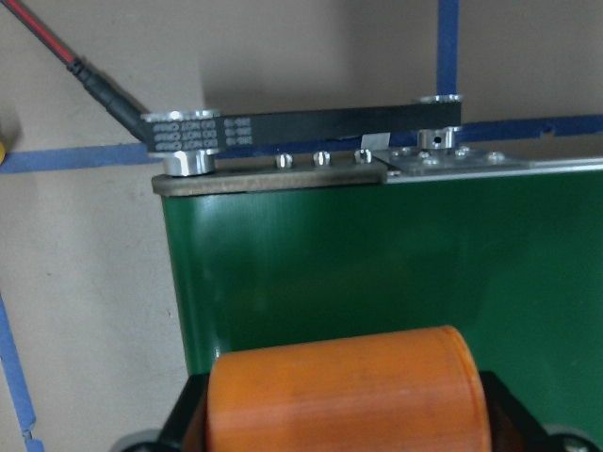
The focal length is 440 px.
Q: What's the offset between my fingertips and the black connector at pixel (118, 105), per axis of my own frame, in inches? Count left and up and forward as positive.
A: [3.9, 4.3, 2.1]
Q: Euclidean distance, fingertips → the orange cylinder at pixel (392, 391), in inches?
A: 1.5
